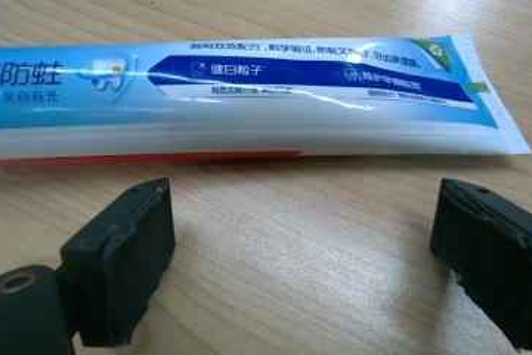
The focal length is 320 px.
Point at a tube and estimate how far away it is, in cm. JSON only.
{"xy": [257, 95], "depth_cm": 9.8}
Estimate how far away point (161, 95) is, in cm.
9.5
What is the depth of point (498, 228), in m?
0.07
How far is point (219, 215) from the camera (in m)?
0.11
